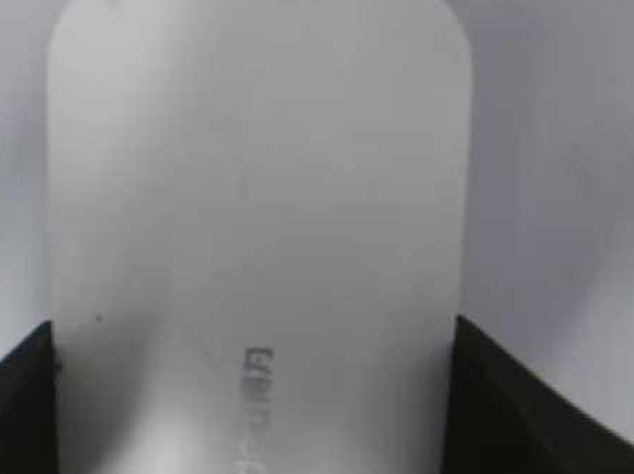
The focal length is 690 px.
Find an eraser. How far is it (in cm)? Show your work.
Pixel: (257, 272)
Edge pixels: (52, 272), (459, 272)
Span in the image = 459 - 52 = 407 px
Real span ≈ 6.0 cm
Depth = focal length × real span / span in the image = 690 × 6.0 / 407 = 10.2 cm
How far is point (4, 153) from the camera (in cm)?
13.0
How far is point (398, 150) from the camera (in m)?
0.099
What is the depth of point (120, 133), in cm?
9.9
